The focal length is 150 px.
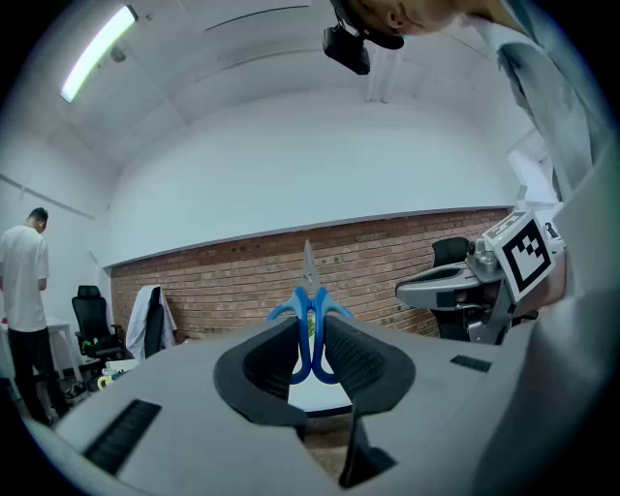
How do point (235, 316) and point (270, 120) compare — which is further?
point (270, 120)

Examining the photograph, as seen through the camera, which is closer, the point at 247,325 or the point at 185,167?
the point at 247,325

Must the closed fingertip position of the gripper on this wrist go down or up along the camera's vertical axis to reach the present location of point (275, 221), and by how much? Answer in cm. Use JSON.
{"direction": "up", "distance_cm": 22.1}

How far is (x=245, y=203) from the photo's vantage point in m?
0.95

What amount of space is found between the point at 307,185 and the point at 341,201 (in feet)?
0.84

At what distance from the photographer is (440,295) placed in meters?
0.13

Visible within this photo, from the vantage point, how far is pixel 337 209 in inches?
36.26

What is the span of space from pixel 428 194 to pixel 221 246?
168.0 centimetres

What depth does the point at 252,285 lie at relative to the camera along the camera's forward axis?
99.8 centimetres

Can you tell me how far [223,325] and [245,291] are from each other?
34.7 centimetres

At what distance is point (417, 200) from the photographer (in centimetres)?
91.3

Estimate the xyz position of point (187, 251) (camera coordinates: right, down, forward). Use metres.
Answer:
(-1.098, 0.037, 1.070)

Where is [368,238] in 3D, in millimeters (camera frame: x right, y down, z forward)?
(420, -62, 1035)

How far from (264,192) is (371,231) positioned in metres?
0.82

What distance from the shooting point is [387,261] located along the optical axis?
99.8cm

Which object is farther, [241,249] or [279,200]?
[241,249]

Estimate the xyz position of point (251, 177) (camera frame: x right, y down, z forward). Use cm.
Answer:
(-45.0, -52.2, 99.2)

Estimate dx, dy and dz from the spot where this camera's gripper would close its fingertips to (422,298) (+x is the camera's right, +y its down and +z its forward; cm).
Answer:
(12.6, 0.9, 3.7)

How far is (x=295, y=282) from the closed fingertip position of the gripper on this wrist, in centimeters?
91.1

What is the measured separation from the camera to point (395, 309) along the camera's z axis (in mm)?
924

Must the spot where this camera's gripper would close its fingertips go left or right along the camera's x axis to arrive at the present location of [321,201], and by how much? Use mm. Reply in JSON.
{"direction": "right", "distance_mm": 55}

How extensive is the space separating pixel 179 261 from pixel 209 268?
0.38 metres

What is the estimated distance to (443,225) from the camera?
1027mm

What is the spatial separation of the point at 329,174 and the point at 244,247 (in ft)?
2.69

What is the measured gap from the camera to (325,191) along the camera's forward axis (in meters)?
0.94
